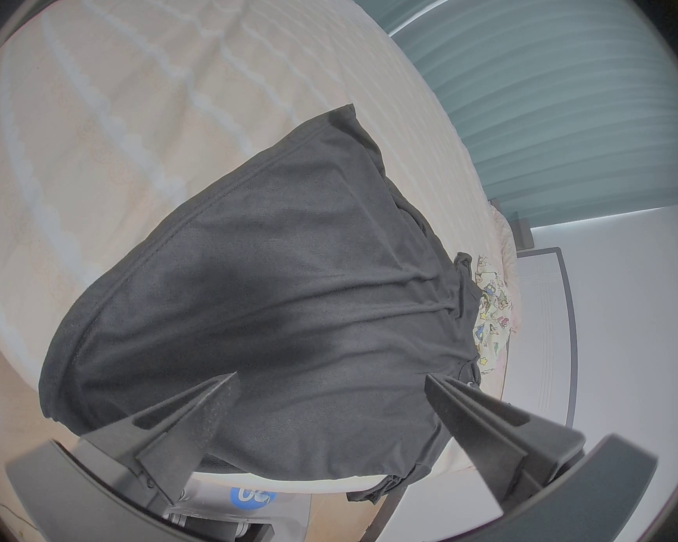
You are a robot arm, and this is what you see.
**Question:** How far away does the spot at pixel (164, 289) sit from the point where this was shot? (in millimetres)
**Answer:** I'd say 96 mm.

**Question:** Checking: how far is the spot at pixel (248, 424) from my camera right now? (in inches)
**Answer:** 4.4 in.

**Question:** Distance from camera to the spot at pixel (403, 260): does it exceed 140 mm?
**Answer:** Yes

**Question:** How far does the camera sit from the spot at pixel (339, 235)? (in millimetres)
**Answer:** That's 196 mm.

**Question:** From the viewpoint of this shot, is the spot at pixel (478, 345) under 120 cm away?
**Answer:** Yes

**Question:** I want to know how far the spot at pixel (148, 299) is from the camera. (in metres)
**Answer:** Looks like 0.089 m.

